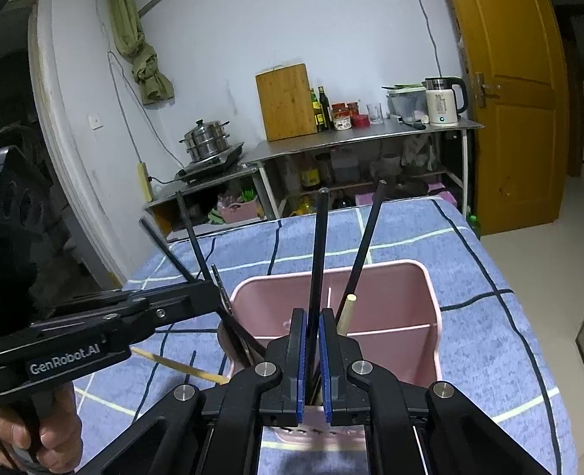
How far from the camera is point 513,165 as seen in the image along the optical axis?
1.054 m

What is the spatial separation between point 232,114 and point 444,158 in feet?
4.434

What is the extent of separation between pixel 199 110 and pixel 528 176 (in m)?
2.125

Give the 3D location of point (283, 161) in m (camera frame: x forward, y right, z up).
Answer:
(1.465, -0.050, 0.436)

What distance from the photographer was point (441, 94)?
2.929ft

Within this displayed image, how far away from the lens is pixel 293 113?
55.58 inches

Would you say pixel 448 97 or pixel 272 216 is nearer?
pixel 448 97

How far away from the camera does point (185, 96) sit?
1.470 metres

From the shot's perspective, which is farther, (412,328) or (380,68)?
(380,68)

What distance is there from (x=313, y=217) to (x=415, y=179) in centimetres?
99.8

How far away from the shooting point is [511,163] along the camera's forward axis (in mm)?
1051

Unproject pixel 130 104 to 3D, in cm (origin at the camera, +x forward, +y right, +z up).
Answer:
(125.1, -101.0, 83.4)

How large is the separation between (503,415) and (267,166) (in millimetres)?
1308

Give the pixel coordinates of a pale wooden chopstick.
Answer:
[346, 313]

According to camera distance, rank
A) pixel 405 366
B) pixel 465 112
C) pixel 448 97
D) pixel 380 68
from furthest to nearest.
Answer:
pixel 380 68
pixel 465 112
pixel 448 97
pixel 405 366

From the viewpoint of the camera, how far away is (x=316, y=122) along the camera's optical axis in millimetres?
1409

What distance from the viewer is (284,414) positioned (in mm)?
61

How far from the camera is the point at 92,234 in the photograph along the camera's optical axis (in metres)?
1.114
